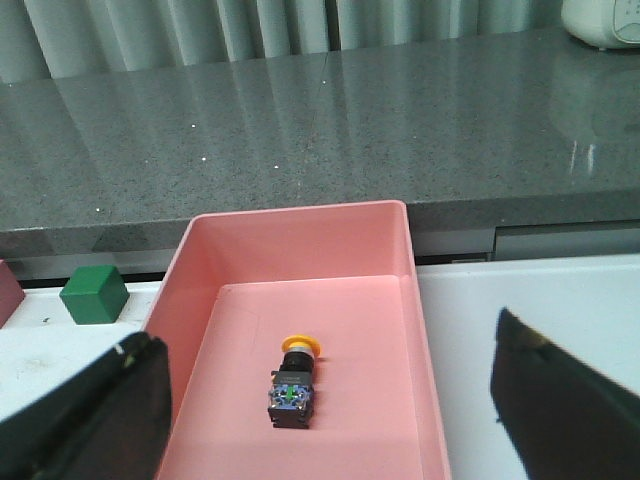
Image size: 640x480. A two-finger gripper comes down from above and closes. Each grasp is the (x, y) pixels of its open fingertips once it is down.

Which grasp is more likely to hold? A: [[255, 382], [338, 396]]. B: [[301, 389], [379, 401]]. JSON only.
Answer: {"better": "A", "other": "finger_hits_object"}

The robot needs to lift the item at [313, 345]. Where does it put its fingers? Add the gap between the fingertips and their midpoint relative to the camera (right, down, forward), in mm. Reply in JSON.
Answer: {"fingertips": [[264, 387], [327, 390]], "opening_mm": 60, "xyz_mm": [-20, 150, 462]}

